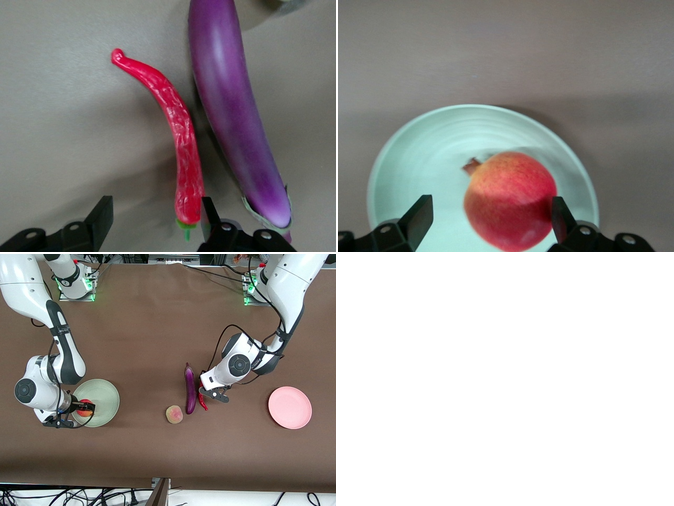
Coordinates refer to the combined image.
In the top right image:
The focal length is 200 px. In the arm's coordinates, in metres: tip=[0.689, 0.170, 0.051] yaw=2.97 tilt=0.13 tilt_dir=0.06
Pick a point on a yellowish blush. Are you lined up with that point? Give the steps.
Yellowish blush: pixel (480, 177)
Spot straight below the gripper: (493, 200)
Gap right in the picture ≈ -0.009 m
Gap up in the picture ≈ 0.019 m
Picture right, in the arm's axes = (cos(yaw), sin(yaw)) = (cos(2.97), sin(2.97)) = (-0.985, 0.171)
Picture up, in the arm's axes = (-sin(yaw), cos(yaw)) = (-0.171, -0.985)
Move = gap right · picture right + gap up · picture up = -0.009 · (-0.985, 0.171) + 0.019 · (-0.171, -0.985) = (0.006, -0.020) m
New position = tip + move = (0.689, 0.170) + (0.006, -0.020) = (0.695, 0.150) m
Length of the move = √(0.006² + (-0.020)²) = 0.021 m
Lined up (within 0.02 m)? 0.021 ≥ 0.02, so no
